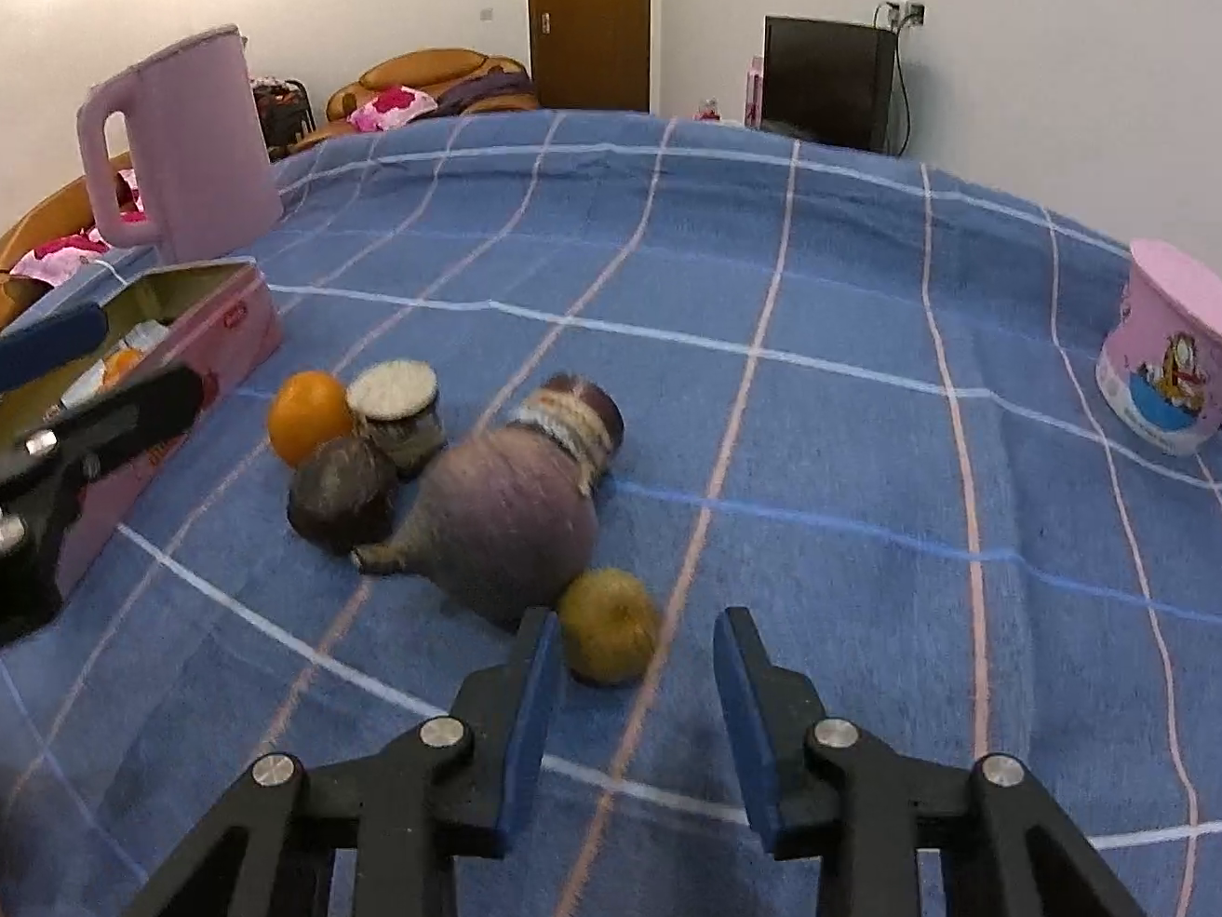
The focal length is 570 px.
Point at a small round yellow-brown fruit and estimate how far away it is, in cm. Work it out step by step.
Position in the image: (607, 613)
Opposite edges: (600, 570), (620, 683)
Span in pixels = √((620 − 600)² + (683 − 570)²) = 115 px
Actual span ≈ 2.7 cm
Depth = focal length × actual span / span in pixels = 570 × 2.7 / 115 = 13.4 cm
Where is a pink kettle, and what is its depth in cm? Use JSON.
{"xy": [204, 172], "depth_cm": 33.7}
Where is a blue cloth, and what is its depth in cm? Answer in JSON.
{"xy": [1093, 605], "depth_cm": 14.4}
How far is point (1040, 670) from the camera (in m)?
0.13
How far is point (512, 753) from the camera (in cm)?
7.4
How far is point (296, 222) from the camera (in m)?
0.41
